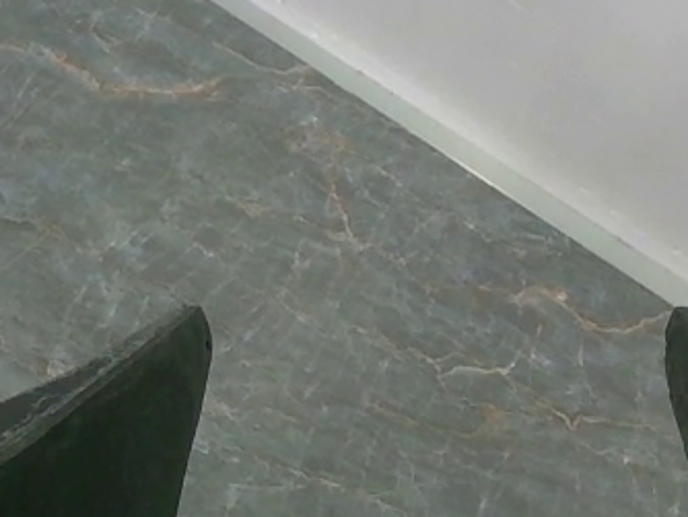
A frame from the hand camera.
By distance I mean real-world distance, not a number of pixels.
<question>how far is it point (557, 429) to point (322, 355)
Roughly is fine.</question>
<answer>approximately 14 cm</answer>
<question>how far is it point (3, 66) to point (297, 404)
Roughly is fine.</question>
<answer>approximately 31 cm</answer>
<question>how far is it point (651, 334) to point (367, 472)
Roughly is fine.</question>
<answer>approximately 19 cm</answer>
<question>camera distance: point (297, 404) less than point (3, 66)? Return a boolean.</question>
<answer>true</answer>
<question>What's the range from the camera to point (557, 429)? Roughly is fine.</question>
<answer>approximately 44 cm</answer>
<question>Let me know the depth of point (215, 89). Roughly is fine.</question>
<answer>approximately 56 cm</answer>
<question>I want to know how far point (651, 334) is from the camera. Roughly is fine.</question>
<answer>approximately 48 cm</answer>
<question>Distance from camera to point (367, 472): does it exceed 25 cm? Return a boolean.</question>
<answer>true</answer>
